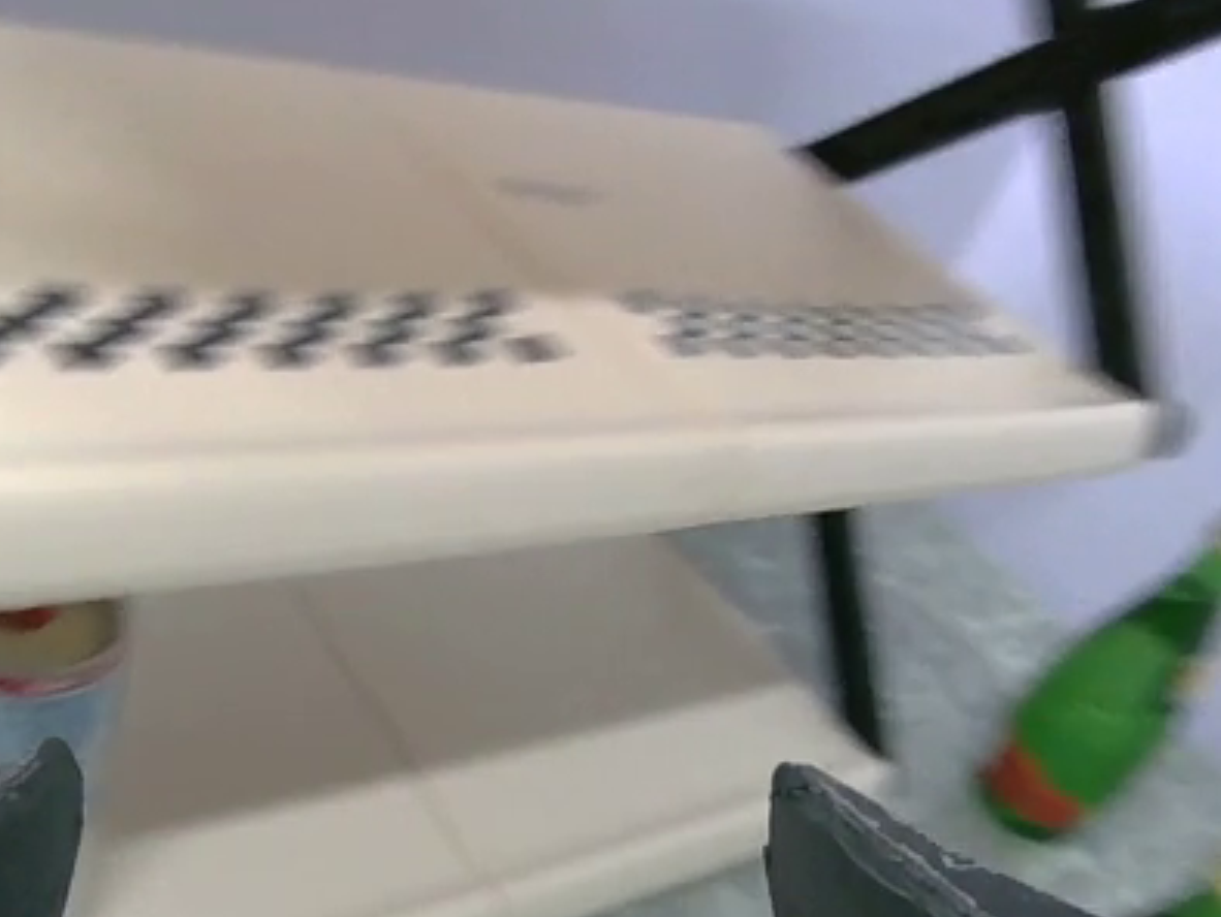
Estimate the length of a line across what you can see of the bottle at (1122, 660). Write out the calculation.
Real span ≈ 5.0 cm
Edge pixels: (1091, 633), (1178, 708)
Span in the image = √((1178 - 1091)² + (708 - 633)²) = 115 px
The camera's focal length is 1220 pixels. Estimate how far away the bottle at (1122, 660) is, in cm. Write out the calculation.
Distance from the camera = focal length × real span / span in the image = 1220 × 5.0 / 115 = 53.0 cm
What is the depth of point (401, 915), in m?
0.430
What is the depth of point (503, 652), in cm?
56.0
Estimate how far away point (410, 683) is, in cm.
52.4
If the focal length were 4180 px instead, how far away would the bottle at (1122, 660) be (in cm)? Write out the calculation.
Distance from the camera = focal length × real span / span in the image = 4180 × 5.0 / 115 = 181.7 cm
